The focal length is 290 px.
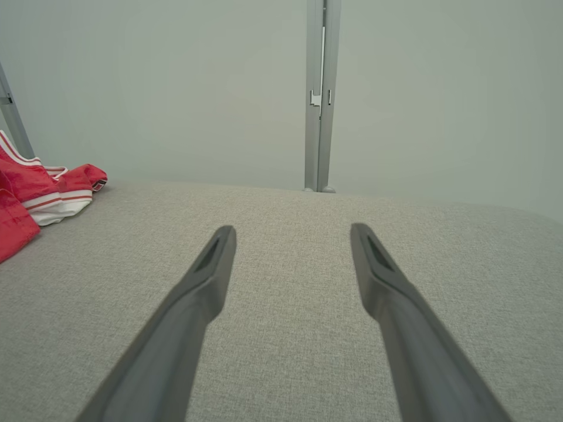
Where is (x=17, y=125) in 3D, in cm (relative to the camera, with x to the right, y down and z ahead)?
(-84.7, -27.4, 89.4)

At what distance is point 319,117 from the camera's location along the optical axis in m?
0.725

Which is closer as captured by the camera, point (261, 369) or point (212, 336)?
point (261, 369)

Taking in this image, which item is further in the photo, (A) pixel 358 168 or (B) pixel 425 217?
(A) pixel 358 168

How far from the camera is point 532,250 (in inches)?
13.50

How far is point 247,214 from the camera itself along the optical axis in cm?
40.9

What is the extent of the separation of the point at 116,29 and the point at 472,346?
940mm

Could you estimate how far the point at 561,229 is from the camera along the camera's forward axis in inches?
15.59

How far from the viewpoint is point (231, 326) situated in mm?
244

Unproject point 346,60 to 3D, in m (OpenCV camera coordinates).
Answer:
(0.151, -0.348, 0.658)

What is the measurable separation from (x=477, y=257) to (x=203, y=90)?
698mm

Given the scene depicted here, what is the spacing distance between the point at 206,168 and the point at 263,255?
0.579 meters

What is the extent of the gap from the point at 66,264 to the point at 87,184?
0.174 m

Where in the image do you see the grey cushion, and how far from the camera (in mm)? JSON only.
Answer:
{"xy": [318, 282], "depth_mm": 287}

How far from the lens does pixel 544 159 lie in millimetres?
666

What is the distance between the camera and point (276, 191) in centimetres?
49.2

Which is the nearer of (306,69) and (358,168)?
(306,69)

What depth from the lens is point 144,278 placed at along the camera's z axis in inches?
11.59
